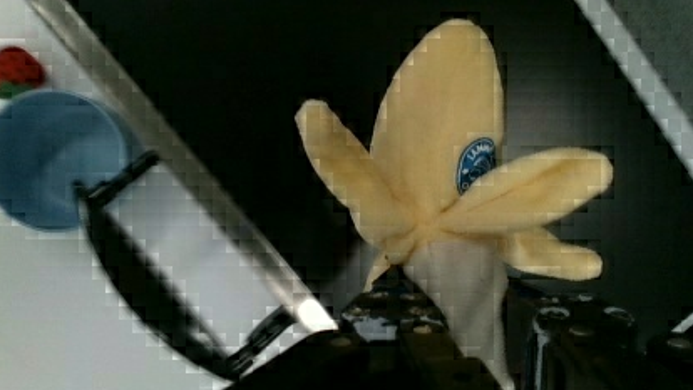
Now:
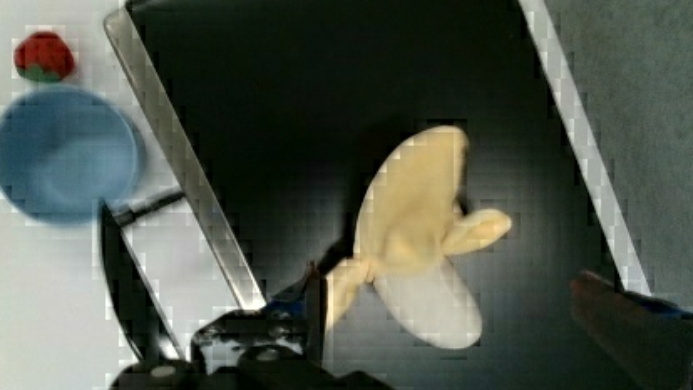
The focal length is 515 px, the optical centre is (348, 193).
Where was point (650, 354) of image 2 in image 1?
on the gripper
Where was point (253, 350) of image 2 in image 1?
on the gripper
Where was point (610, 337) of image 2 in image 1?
on the gripper
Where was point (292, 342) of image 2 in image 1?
on the gripper
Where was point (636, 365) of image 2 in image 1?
on the gripper
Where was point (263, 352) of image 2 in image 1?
on the gripper
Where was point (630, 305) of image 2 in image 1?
on the gripper
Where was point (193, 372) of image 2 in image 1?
on the gripper
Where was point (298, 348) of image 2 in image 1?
on the gripper
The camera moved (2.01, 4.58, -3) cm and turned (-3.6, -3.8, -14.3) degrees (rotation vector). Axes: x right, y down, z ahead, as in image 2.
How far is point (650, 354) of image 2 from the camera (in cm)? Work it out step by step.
Match in image 1: it moves with the camera, so can't triangulate
Depth by eye ≈ 12.9 cm
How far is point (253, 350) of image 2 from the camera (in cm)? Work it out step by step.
Match in image 1: it moves with the camera, so can't triangulate
Depth by eye ≈ 10.2 cm
